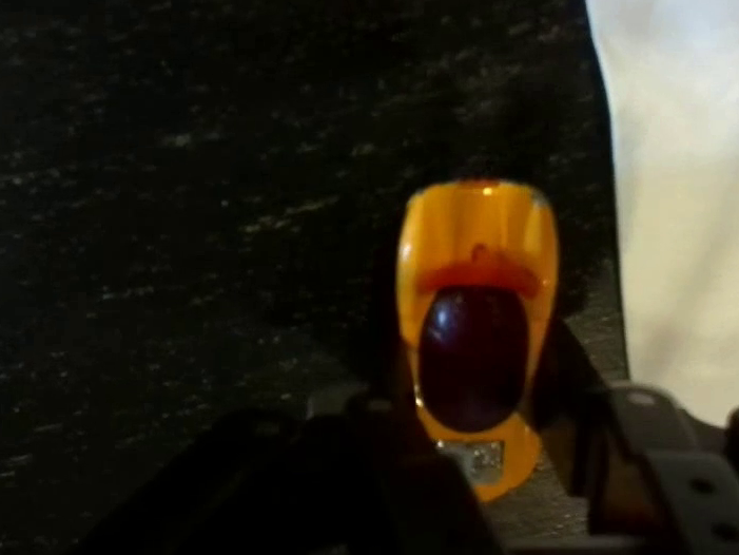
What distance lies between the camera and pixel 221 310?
6.88 inches

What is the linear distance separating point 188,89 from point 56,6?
31 mm

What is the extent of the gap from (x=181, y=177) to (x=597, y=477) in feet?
0.34

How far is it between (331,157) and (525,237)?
47 mm

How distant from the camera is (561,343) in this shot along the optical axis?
0.510 ft

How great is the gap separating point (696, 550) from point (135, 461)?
13.4 cm

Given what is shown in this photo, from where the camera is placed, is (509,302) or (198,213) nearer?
(509,302)

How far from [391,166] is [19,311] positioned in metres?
0.09

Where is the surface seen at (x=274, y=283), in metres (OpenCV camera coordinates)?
(-0.022, 0.001, 0.174)

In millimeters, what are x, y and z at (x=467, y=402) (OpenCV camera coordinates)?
(19, 24, 151)

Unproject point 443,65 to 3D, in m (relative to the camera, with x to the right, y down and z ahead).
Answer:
(0.015, -0.044, 0.163)

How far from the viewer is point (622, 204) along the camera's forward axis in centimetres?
17.1

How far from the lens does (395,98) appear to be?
164 mm

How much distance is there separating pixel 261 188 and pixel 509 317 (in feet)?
0.20

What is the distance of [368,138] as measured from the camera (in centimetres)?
16.6

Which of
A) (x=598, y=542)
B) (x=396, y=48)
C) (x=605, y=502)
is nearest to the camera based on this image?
(x=598, y=542)

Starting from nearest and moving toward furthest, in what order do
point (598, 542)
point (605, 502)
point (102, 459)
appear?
point (598, 542)
point (605, 502)
point (102, 459)

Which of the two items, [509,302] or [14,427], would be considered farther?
[14,427]

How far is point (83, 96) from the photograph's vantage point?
0.529 feet

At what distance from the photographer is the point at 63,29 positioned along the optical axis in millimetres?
158

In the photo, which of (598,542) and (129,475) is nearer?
(598,542)

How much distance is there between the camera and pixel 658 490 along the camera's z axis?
99 mm

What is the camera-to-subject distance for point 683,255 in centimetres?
17.5
